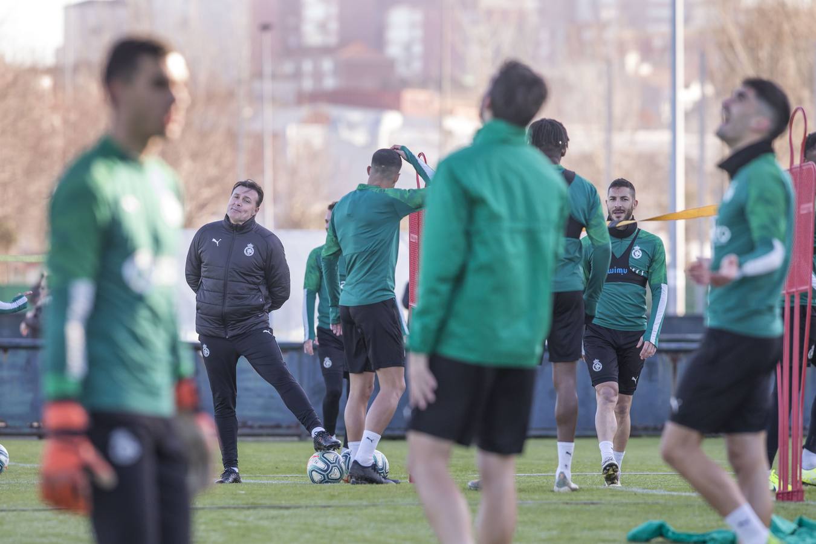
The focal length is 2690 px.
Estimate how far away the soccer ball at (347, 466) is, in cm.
1978.1
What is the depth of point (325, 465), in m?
19.03
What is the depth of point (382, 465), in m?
19.08
